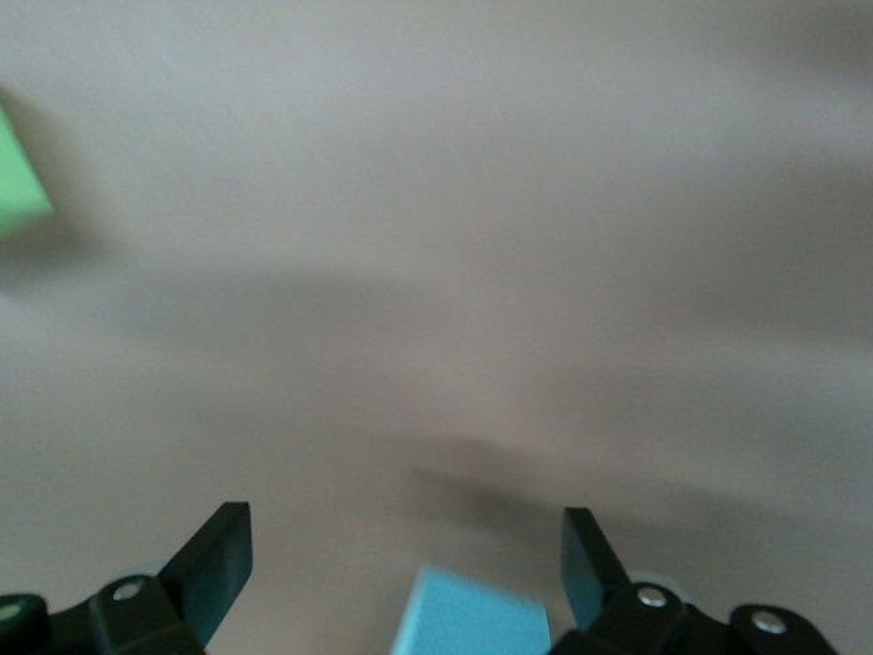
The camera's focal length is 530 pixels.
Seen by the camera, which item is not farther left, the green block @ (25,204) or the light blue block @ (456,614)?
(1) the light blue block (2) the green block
(1) the light blue block
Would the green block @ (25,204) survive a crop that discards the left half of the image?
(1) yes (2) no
(2) no
